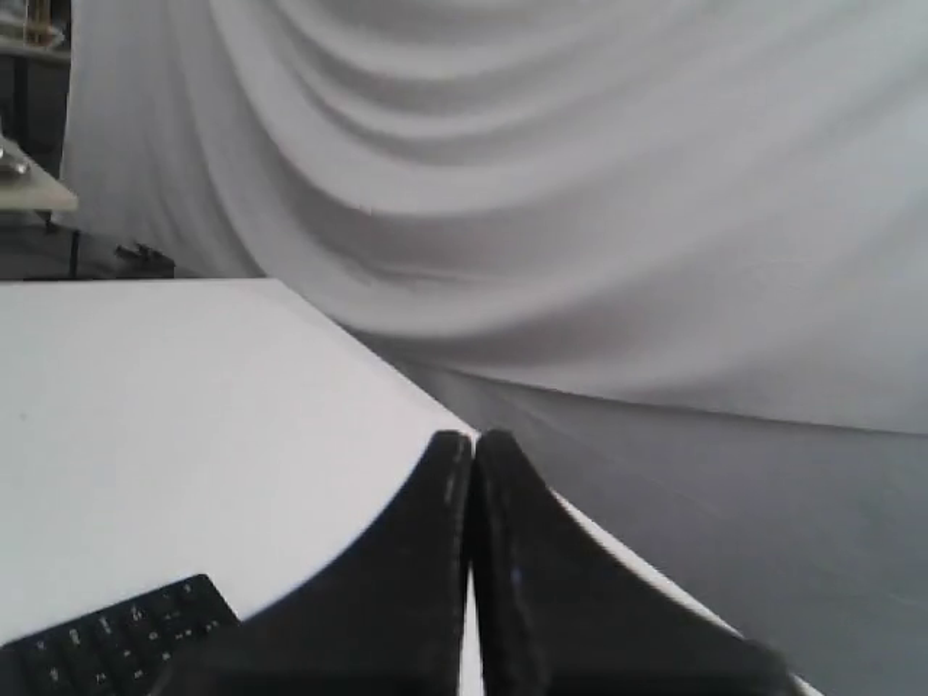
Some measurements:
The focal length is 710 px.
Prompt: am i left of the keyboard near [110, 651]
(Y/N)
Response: N

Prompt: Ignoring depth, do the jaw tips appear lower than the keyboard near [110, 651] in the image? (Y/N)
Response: N

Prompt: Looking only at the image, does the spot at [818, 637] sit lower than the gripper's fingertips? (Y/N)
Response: Y

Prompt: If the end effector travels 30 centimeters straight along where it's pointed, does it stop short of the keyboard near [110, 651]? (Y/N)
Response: N

